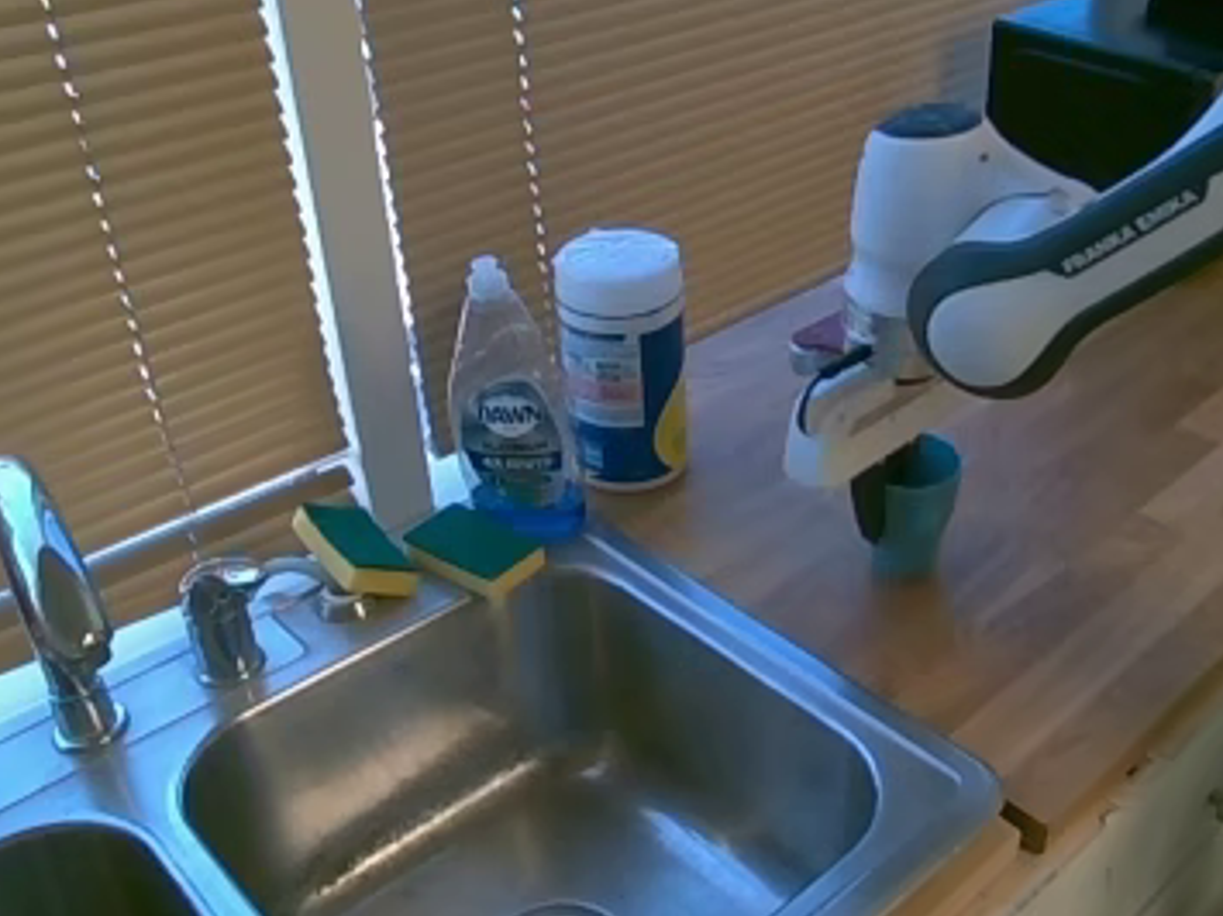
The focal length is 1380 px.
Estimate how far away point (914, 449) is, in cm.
104.5
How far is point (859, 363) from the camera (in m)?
0.95
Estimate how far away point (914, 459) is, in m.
1.05
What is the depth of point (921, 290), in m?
0.82
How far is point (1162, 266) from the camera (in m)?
0.75
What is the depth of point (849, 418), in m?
0.94
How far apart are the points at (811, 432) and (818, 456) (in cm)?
1.7
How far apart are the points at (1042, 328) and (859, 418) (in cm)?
19.9
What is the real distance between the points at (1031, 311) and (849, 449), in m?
0.21
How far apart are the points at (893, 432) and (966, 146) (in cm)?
22.7
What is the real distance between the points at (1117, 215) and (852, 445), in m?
0.28
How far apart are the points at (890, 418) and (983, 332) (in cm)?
19.7
